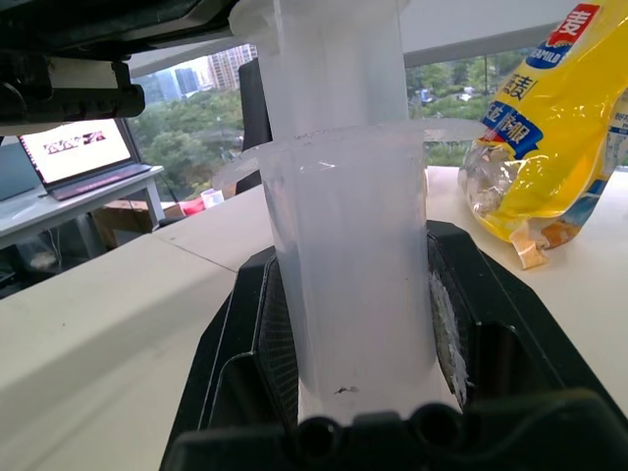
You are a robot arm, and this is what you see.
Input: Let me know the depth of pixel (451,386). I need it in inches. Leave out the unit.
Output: 2.8
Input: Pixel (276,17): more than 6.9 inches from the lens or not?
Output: no
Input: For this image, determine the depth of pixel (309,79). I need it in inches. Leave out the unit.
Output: 3.0
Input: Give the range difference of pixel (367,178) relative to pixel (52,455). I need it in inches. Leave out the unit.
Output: -6.0
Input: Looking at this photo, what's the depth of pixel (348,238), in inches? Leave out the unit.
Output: 2.9
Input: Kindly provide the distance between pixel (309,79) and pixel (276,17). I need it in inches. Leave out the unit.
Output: 0.5
